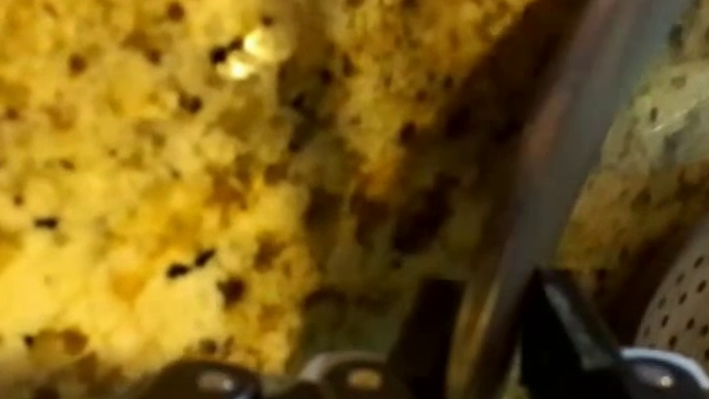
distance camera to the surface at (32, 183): 13.7 cm
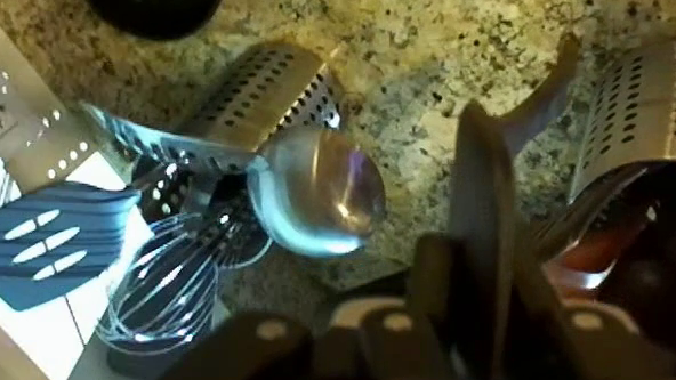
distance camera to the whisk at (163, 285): 62.8 cm
